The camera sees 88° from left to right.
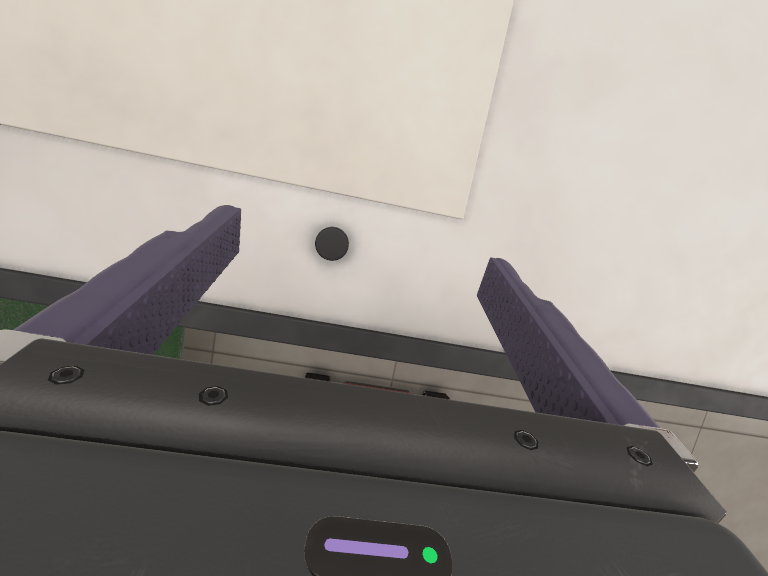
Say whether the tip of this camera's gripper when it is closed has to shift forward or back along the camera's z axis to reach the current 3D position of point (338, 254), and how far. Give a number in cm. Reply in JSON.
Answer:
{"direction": "forward", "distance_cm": 19.1}

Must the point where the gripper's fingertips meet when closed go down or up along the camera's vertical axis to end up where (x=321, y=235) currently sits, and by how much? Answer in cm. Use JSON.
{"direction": "up", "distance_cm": 3.5}

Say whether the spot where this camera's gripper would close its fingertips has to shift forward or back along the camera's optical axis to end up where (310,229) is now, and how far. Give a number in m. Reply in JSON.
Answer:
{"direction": "forward", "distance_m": 0.199}

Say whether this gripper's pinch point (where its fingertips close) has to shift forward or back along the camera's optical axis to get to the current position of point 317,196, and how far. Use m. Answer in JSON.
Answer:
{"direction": "forward", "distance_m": 0.194}

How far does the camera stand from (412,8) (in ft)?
1.217

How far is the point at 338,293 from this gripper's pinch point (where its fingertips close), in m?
0.220

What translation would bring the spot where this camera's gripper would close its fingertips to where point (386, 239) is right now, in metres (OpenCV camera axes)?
(0.012, -0.033, 0.208)

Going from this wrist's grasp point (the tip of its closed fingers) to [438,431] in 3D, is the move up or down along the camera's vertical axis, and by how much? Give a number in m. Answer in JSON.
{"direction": "down", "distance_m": 0.044}

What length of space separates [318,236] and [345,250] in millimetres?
30

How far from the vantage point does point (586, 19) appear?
0.388 meters

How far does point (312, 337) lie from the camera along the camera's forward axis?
42.1 cm

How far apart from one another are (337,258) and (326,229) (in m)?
0.031

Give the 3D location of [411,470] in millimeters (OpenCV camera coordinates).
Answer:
(4, 30, 64)

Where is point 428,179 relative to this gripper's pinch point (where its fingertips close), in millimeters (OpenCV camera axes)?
(55, -93, 195)

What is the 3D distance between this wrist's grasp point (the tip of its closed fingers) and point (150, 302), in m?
0.111

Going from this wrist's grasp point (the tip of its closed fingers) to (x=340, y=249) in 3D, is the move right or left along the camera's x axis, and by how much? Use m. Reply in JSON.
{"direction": "left", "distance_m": 0.034}

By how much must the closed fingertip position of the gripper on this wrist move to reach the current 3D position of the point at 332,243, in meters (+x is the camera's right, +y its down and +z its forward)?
(-0.042, -0.027, 0.188)

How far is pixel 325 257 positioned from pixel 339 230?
0.031 m

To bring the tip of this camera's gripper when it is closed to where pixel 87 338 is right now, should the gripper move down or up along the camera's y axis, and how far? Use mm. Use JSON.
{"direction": "down", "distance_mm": 29}

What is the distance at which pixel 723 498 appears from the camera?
156.6 cm
